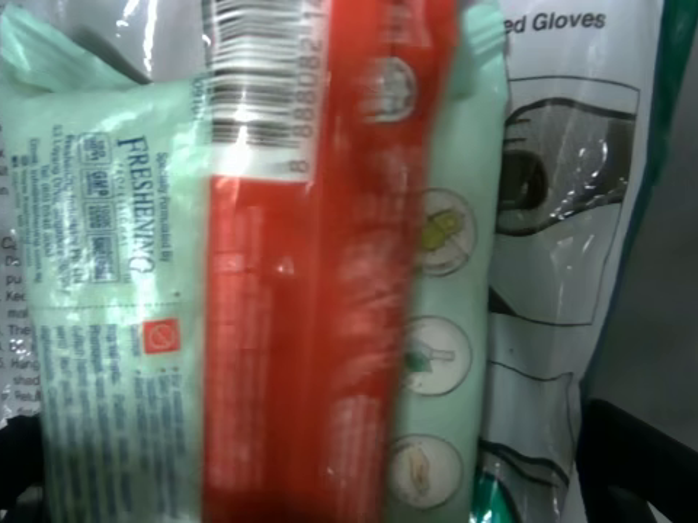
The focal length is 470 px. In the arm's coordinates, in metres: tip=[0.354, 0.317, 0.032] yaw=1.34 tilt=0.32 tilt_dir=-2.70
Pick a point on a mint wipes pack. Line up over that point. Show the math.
Mint wipes pack: at (106, 137)
Where the gripper would land: (326, 429)
Offset right in the image ≈ -0.033 m
Offset up in the image ≈ 0.056 m
Image right, in the arm's axes = (cos(yaw), sin(yaw)) = (cos(1.34), sin(1.34)) = (0.229, 0.973)
Image up, in the arm's axes = (-sin(yaw), cos(yaw)) = (-0.973, 0.229)
Move = offset right × image right + offset up × image up = -0.033 × (0.229, 0.973) + 0.056 × (-0.973, 0.229) = (-0.062, -0.019) m
Target = tip + move = (0.354, 0.317) + (-0.062, -0.019) = (0.292, 0.298) m
Distance to move = √((-0.062)² + (-0.019)²) = 0.065 m
Already lined up (within 0.02 m)? 0.065 ≥ 0.02, so no
